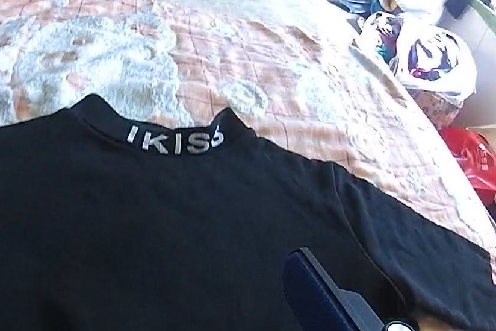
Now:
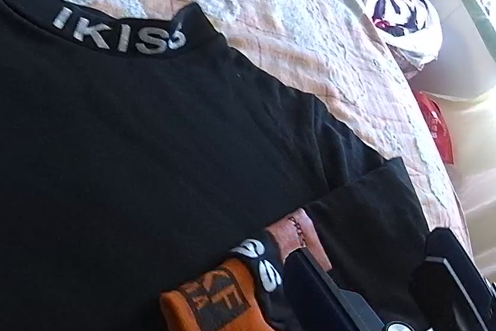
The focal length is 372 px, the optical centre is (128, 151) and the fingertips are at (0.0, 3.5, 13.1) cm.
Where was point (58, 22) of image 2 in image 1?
[130, 137]
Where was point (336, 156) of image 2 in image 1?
[357, 207]
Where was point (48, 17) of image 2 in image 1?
[122, 135]
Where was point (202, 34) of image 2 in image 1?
[236, 131]
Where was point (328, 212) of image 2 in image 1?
[350, 251]
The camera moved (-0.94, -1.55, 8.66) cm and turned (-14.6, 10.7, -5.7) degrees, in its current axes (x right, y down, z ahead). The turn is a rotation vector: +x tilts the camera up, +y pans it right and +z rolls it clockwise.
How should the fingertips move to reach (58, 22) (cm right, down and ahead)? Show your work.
In image 1: (130, 137)
Lens distortion: too large to triangulate
Estimated depth ≈ 21.0 cm
Right of the camera ≈ -4.2 cm
Down from the camera ≈ -7.7 cm
From the fingertips = (right, down, depth) - fingertips = (-4.2, -7.7, 21.0) - (0.0, 3.5, 13.1) = (-4.2, -11.2, 7.9) cm
Is that point where the fingertips would close? no
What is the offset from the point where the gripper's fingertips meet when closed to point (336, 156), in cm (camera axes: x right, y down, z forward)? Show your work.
In image 1: (357, 207)
Lens distortion: too large to triangulate
Estimated depth ≈ 26.5 cm
Right of the camera ≈ 16.7 cm
Down from the camera ≈ 0.4 cm
From the fingertips = (right, down, depth) - fingertips = (16.7, 0.4, 26.5) - (0.0, 3.5, 13.1) = (16.7, -3.1, 13.4) cm
Is that point where the fingertips would close? no
